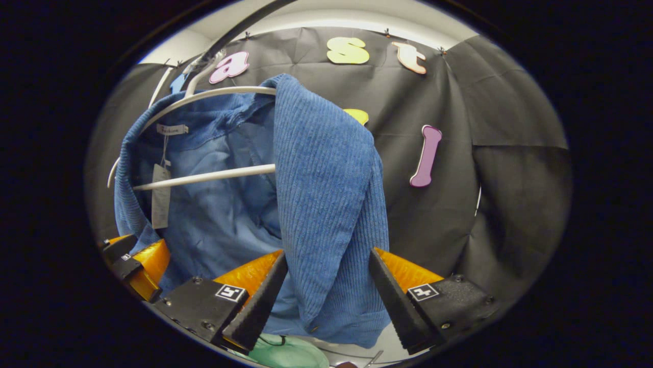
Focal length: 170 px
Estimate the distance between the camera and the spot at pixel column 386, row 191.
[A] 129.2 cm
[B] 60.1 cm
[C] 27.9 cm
[B] 60.1 cm
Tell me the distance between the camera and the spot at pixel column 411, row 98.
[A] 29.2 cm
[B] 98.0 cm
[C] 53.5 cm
[C] 53.5 cm
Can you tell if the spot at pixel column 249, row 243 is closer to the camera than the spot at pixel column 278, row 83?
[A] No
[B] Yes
[A] No
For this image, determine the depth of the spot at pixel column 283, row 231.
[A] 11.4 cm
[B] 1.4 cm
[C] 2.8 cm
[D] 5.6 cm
[A] 11.4 cm
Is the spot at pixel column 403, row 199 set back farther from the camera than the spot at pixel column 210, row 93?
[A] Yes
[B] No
[A] Yes
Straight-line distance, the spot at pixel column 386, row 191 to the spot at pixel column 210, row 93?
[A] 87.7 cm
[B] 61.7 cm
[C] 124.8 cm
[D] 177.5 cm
[B] 61.7 cm
